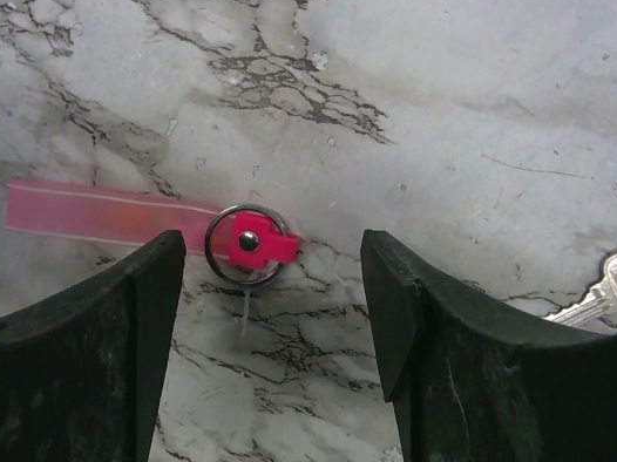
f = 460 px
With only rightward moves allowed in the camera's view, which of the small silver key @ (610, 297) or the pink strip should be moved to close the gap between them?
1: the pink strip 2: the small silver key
1: the pink strip
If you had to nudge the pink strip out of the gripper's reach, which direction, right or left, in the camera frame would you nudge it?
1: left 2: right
1: left
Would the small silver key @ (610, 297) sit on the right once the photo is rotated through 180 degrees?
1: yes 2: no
2: no
